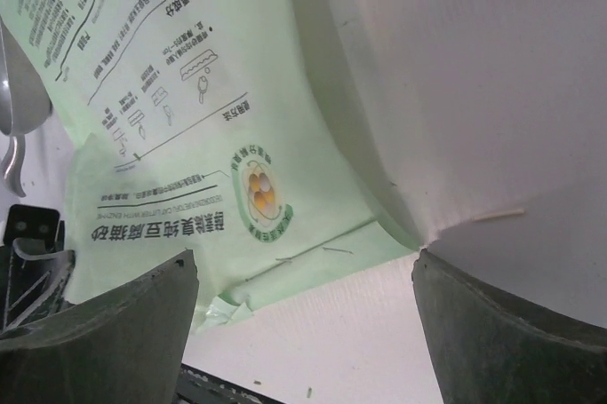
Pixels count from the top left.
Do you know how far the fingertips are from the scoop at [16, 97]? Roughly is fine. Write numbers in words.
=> three hundred forty-three millimetres
